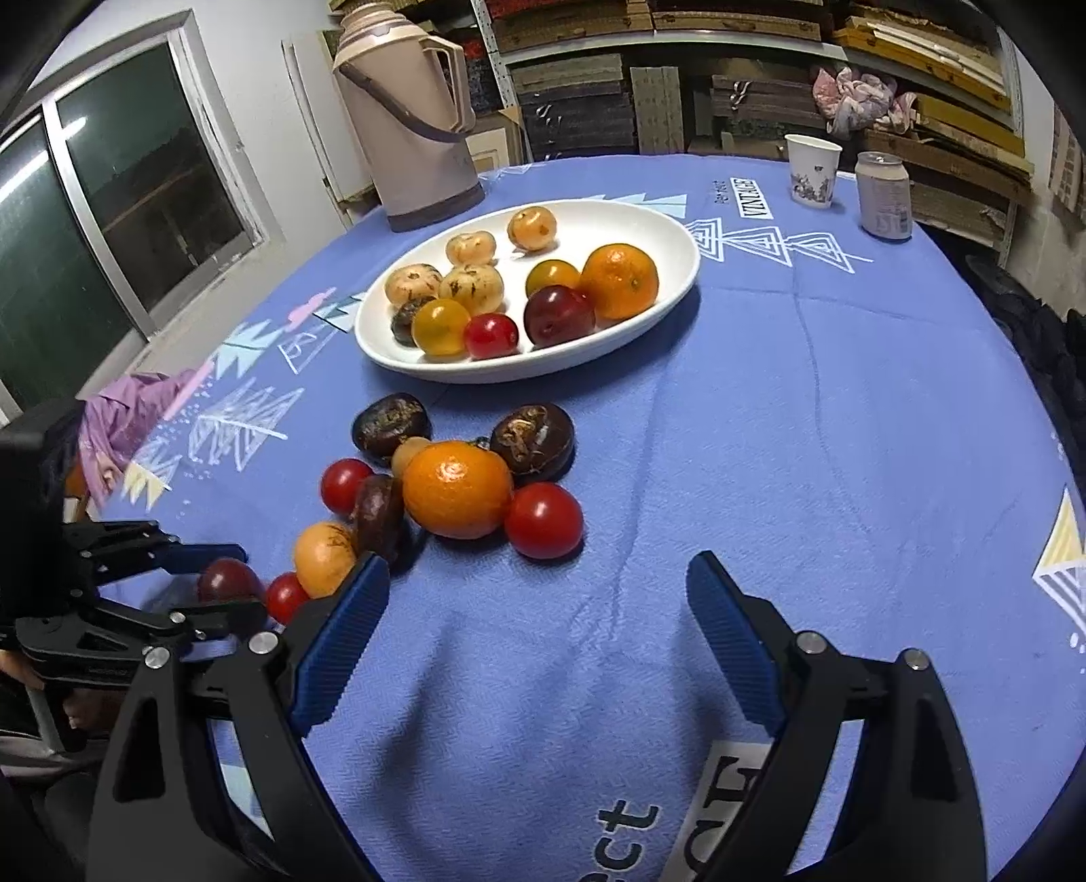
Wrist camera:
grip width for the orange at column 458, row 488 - 4.5 centimetres
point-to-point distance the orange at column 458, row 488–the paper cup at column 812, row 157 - 50.2 centimetres
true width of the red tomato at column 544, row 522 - 3.0 centimetres
